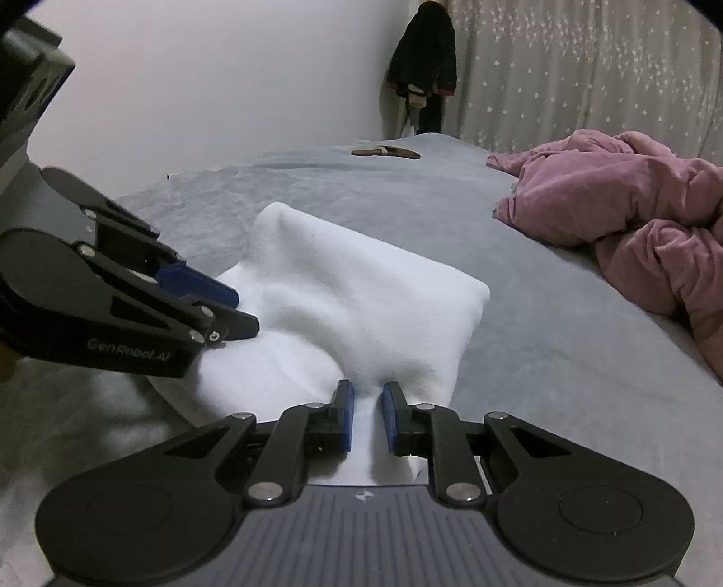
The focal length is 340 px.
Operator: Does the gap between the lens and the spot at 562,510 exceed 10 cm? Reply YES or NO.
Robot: NO
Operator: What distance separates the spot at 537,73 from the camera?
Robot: 160.9 cm
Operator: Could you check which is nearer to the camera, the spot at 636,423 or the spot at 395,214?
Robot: the spot at 636,423
